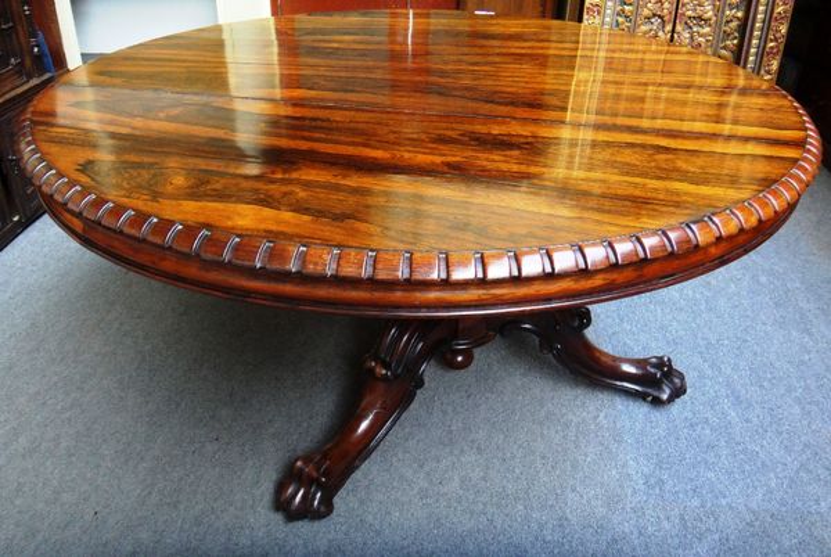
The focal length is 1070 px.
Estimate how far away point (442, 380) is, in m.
2.50
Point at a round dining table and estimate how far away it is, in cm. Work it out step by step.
Position in the image: (420, 182)
Edges: (27, 171), (802, 193)
Size in pixels = sqrt((802 - 27)**2 + (193 - 171)**2) = 775 px
Real size ~ 130.9 cm
Depth = focal length * real size / size in pixels = 1070 * 130.9 / 775 = 180.7 cm
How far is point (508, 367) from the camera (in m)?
2.53
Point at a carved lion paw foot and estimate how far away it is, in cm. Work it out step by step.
Position in the image: (305, 489)
Edges: (299, 518), (313, 455)
Size in pixels = sqrt((313 - 299)**2 + (518 - 455)**2) = 65 px
Real size ~ 12.9 cm
Depth = focal length * real size / size in pixels = 1070 * 12.9 / 65 = 212.4 cm
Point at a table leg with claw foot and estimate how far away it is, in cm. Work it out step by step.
Position in the image: (367, 417)
Edges: (291, 518), (434, 322)
Size in pixels = sqrt((434 - 291)**2 + (518 - 322)**2) = 243 px
Real size ~ 48.8 cm
Depth = focal length * real size / size in pixels = 1070 * 48.8 / 243 = 214.9 cm
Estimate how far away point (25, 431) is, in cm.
232.4
